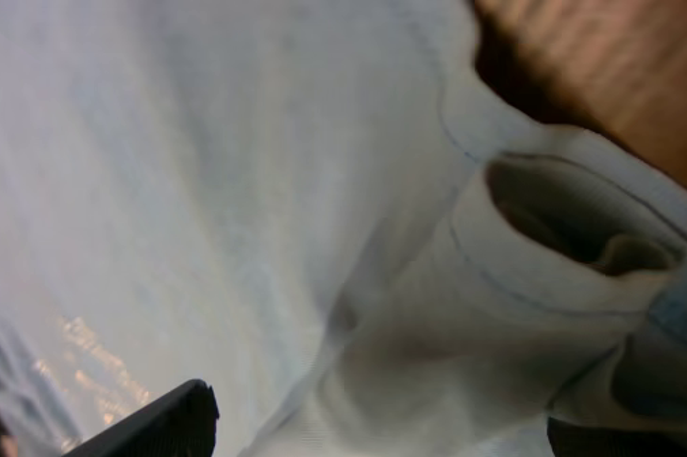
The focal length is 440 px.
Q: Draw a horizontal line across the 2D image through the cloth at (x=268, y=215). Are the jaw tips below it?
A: yes
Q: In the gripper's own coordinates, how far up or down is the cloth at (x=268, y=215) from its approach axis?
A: up: 2.7 cm
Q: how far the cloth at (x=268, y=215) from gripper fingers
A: 6.0 cm
